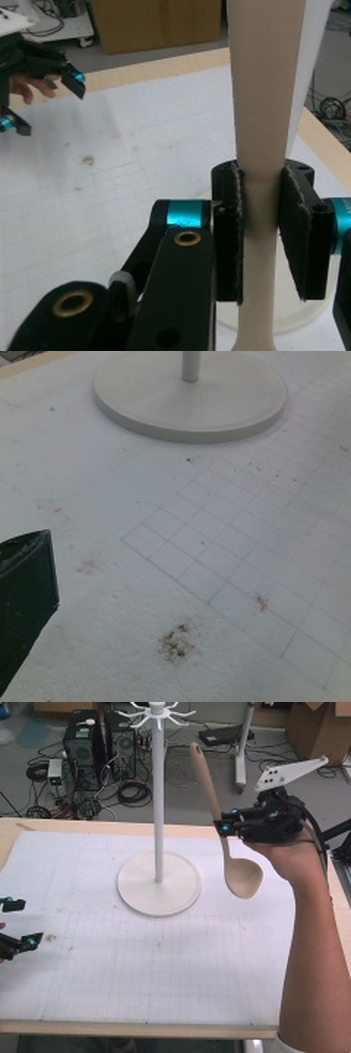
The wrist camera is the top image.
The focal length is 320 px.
depth to the handle at (261, 110): 78 mm
depth to pixel (334, 71): 1831 mm
measured depth of pixel (344, 220): 72 mm
camera depth of pixel (3, 212): 458 mm
pixel (207, 164) distance from viewpoint: 490 mm
pixel (124, 59) camera depth: 1957 mm
farther from camera (pixel (163, 176) vs pixel (217, 41)): pixel (217, 41)
